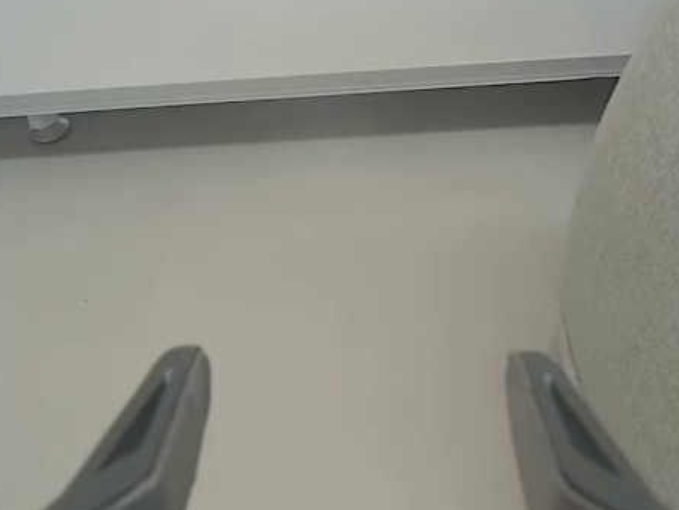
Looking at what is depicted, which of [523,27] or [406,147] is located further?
[406,147]

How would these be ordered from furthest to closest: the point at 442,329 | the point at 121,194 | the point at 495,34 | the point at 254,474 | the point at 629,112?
the point at 121,194 → the point at 495,34 → the point at 442,329 → the point at 254,474 → the point at 629,112

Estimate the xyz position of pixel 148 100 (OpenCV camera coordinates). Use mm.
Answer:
(-157, -126, 619)

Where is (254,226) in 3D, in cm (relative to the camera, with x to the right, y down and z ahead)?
(-6.9, -2.3, 60.7)

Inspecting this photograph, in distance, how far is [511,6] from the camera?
56.1 centimetres

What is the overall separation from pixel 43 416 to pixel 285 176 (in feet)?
0.914

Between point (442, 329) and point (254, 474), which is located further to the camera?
point (442, 329)

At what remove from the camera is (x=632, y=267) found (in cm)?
27.7

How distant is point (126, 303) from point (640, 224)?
40.1 cm

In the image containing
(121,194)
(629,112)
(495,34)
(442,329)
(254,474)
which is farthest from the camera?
(121,194)

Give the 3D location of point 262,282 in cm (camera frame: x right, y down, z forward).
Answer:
(-5.9, 2.2, 56.6)

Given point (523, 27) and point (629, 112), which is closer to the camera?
point (629, 112)

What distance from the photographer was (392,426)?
477 mm

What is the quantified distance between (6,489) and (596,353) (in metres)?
0.375

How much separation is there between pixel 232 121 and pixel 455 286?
0.919 feet

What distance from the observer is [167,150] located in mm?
679

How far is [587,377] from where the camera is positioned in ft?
1.087

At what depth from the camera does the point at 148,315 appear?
553mm

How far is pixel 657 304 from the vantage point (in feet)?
0.835

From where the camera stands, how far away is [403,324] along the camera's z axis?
1.740 ft

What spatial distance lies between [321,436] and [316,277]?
0.446 feet

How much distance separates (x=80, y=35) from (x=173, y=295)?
21.1 cm

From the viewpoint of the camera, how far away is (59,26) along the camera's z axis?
0.568 m
